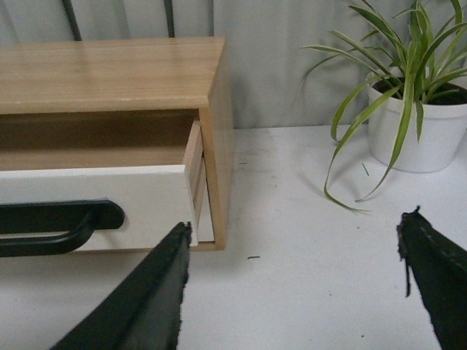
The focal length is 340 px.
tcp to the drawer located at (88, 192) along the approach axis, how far 13.1 cm
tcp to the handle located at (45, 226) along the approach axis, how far 12.5 cm
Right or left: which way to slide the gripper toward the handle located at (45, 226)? Left
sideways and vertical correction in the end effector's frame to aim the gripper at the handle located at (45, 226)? Left: 17.1 cm, down: 11.9 cm
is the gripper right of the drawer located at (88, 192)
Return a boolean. True
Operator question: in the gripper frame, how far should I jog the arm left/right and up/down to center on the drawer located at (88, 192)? Left: 13.3 cm, down: 8.9 cm
